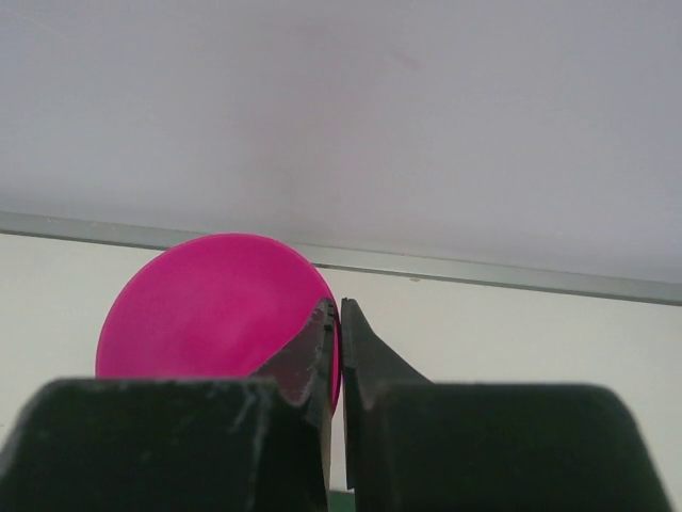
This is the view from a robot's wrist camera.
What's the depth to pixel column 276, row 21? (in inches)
Roughly 9.3 in.
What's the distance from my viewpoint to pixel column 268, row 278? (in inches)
6.2 in, roughly.
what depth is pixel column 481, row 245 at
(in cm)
Looks like 43.4 cm.
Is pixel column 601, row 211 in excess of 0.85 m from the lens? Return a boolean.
false
